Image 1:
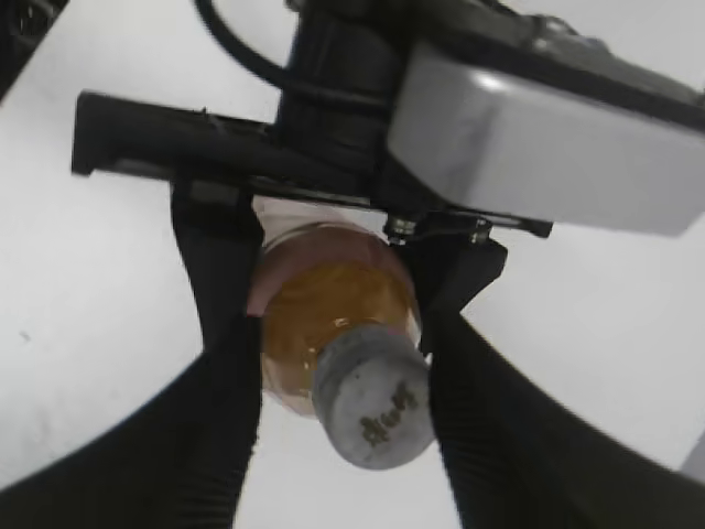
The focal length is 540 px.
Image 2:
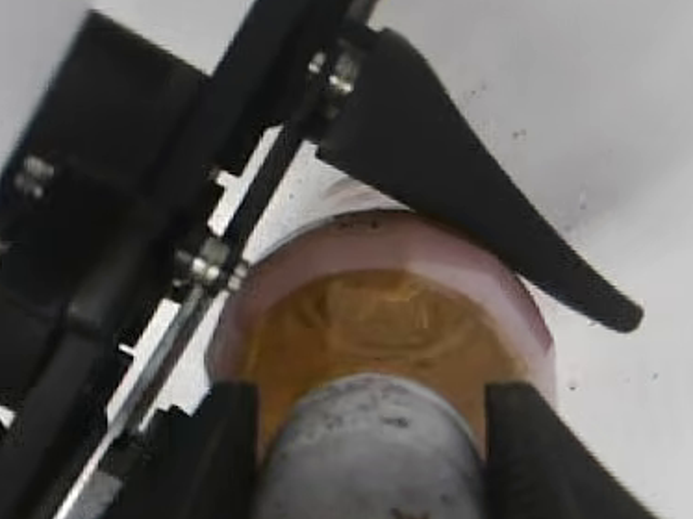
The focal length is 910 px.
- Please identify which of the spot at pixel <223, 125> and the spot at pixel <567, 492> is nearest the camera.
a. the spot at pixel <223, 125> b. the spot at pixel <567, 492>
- b
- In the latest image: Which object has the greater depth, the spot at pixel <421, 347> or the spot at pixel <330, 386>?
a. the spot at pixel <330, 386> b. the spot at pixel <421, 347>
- b
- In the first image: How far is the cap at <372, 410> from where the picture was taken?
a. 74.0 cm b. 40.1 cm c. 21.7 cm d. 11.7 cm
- d
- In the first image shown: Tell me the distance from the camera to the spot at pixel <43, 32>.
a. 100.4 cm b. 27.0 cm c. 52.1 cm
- b
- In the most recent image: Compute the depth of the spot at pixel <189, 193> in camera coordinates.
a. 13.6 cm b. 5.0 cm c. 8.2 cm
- a
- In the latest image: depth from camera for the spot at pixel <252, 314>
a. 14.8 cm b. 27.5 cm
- a
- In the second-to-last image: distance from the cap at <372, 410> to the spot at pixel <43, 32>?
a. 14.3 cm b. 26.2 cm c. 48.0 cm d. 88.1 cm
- b
